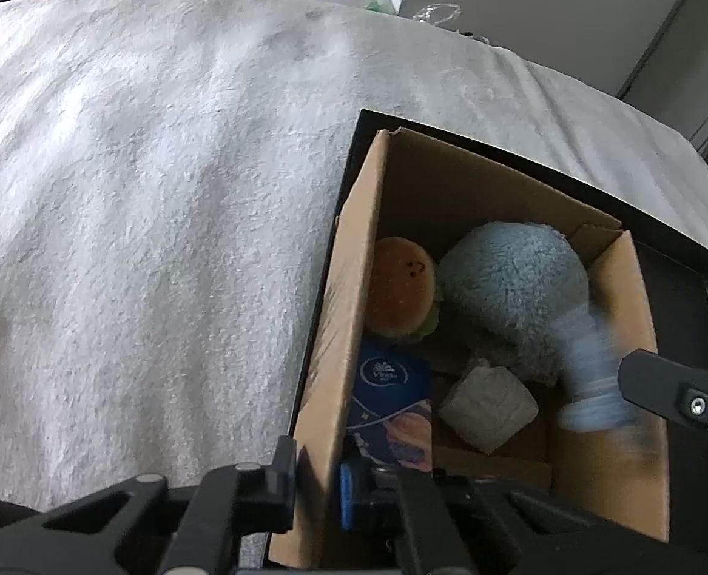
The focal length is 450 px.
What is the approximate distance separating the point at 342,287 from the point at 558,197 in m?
0.129

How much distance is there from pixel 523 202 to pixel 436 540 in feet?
0.630

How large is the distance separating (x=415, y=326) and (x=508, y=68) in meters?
0.459

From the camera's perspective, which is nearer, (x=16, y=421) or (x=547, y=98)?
(x=16, y=421)

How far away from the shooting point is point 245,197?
292 millimetres

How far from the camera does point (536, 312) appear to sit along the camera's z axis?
0.646 ft

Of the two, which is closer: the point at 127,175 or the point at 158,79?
the point at 127,175

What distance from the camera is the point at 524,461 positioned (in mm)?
220

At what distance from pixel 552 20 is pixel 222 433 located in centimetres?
159.4

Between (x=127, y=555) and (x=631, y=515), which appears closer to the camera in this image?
(x=127, y=555)

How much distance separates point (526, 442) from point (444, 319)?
3.37 inches

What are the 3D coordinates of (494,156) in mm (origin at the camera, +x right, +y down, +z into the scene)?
(111, -105, 334)

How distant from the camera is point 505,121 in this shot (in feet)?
1.428

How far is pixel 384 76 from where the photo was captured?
1.416 ft

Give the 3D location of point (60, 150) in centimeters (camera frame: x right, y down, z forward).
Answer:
(-22.8, -11.6, 29.1)

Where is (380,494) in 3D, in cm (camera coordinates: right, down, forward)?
(0.6, 4.5, 9.1)

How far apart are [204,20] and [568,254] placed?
0.473m

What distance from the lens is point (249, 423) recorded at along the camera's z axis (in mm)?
209

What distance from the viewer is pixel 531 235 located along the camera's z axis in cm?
20.9

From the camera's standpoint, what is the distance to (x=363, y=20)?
19.59 inches

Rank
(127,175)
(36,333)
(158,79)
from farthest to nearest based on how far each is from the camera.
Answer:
1. (158,79)
2. (127,175)
3. (36,333)

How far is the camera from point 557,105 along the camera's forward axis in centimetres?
49.4

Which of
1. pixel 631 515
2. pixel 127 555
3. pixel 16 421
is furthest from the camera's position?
pixel 16 421
